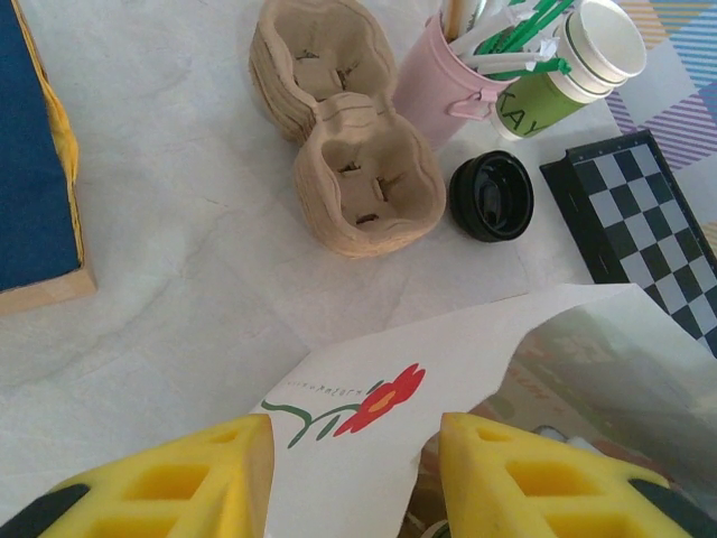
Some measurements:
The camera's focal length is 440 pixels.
Q: Which way would a fan aimed from the loose lid at pixel [491, 196] at the carriers at pixel [359, 168] push the air, right or left as seen by the camera?
A: Left
Q: If you covered the half of the photo that doesn't show the loose lid at pixel [491, 196], which half would stay visible, right or left?
A: Right
